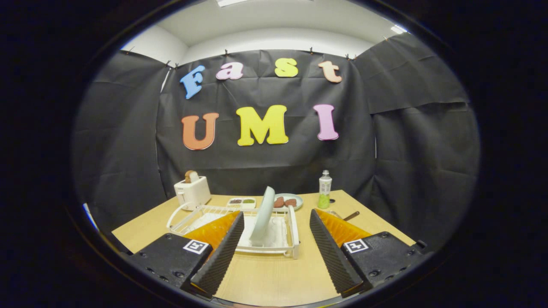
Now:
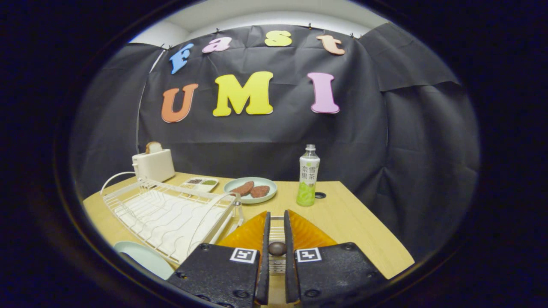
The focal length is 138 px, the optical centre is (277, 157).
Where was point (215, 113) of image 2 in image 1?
[239, 142]
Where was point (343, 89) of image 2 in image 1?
[341, 116]
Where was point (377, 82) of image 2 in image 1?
[368, 106]
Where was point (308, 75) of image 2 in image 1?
[314, 107]
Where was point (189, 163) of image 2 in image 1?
[218, 186]
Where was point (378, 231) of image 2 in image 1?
[373, 216]
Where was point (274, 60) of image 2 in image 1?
[285, 93]
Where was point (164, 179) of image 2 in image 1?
[205, 202]
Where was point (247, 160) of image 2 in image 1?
[271, 180]
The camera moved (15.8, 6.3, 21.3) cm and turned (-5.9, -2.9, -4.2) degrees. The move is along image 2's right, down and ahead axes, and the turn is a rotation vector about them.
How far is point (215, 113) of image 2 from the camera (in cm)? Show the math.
In image 1: (239, 142)
Lens distortion: too large to triangulate
Estimated depth ≈ 69.6 cm
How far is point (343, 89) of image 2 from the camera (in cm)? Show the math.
In image 1: (341, 116)
Lens distortion: too large to triangulate
Estimated depth ≈ 63.9 cm
